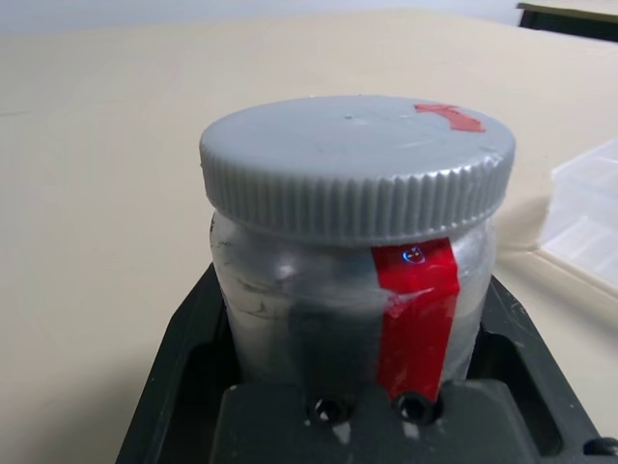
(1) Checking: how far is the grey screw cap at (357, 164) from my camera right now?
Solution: 0.059 m.
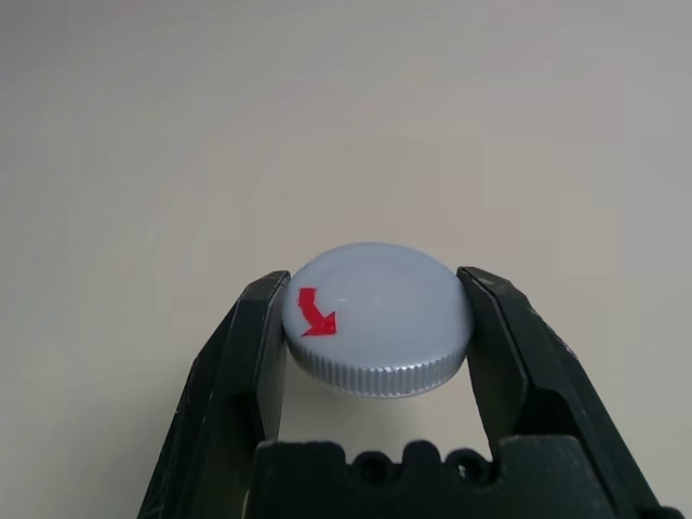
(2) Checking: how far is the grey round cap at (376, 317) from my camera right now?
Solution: 0.105 m.
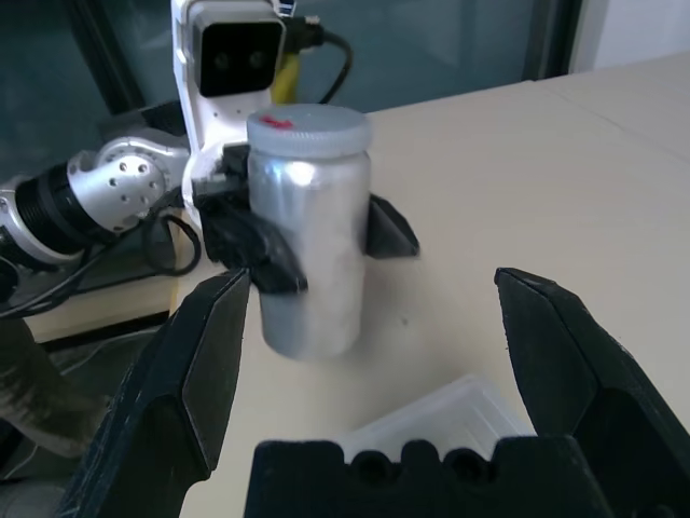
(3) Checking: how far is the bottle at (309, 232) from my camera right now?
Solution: 0.186 m.
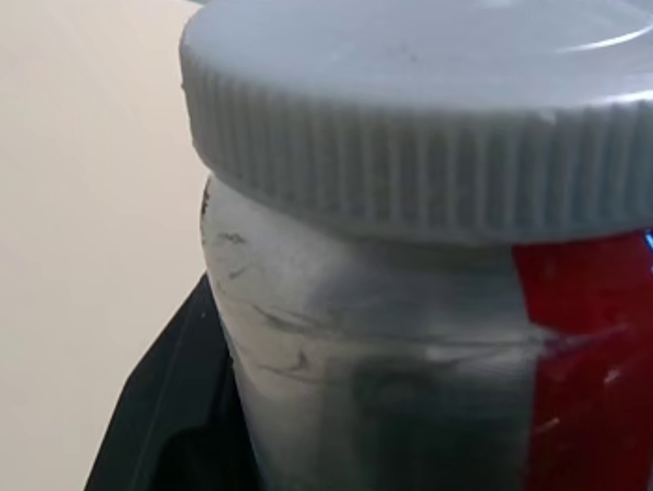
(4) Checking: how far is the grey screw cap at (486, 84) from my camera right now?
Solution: 0.058 m.
